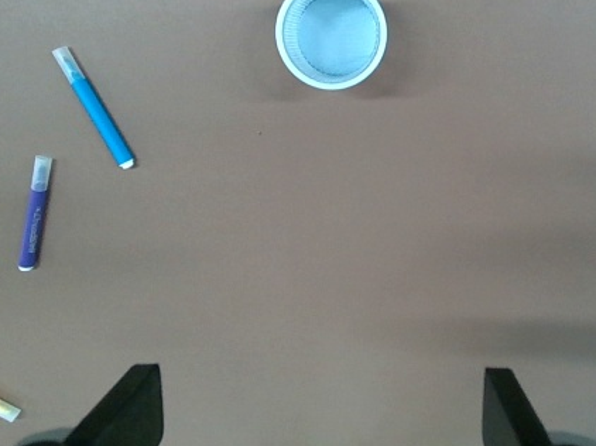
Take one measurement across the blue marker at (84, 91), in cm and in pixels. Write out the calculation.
True span: about 13.5 cm
Edge pixels: (59, 48), (130, 167)
Span in the image = sqrt((130 - 59)^2 + (167 - 48)^2) = 139 px
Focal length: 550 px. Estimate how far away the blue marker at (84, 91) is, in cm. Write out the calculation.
Distance = focal length * true span / span in the image = 550 * 13.5 / 139 = 53.4 cm
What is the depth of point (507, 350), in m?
0.622
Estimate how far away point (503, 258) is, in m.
0.594
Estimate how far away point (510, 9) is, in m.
0.528
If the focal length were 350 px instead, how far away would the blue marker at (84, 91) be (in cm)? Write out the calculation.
Distance = focal length * true span / span in the image = 350 * 13.5 / 139 = 34.0 cm
